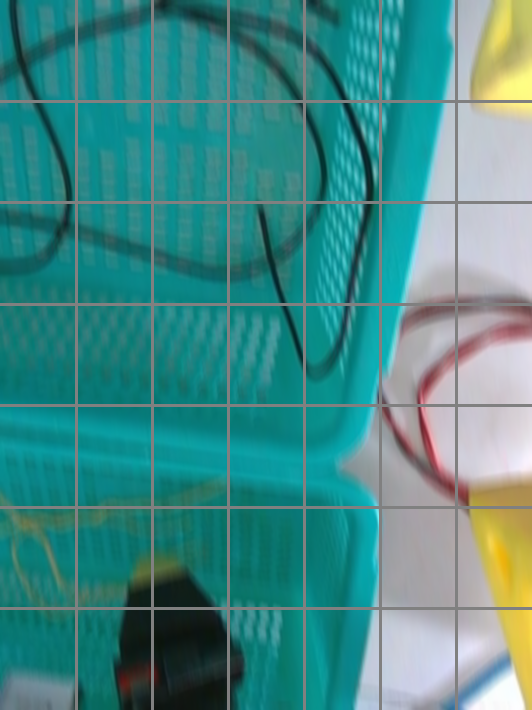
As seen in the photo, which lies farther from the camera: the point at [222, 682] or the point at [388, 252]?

The point at [222, 682]

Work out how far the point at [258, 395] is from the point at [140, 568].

About 14.9 cm

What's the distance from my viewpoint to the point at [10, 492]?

About 49.8 cm

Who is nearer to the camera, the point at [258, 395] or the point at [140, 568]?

The point at [258, 395]

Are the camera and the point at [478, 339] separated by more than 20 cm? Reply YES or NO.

YES

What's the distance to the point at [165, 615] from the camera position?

About 36.8 cm

